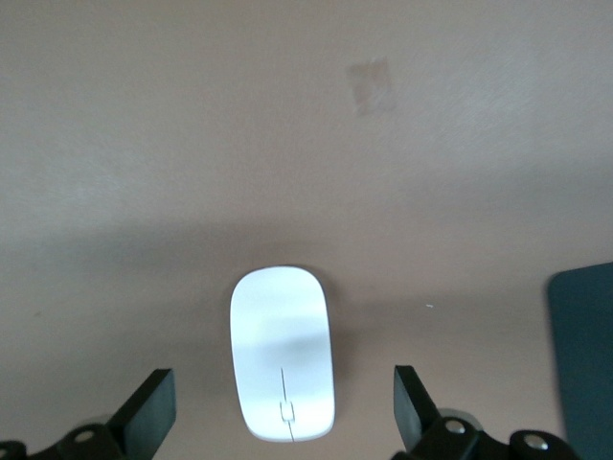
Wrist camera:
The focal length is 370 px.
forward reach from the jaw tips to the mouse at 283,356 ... 7 centimetres
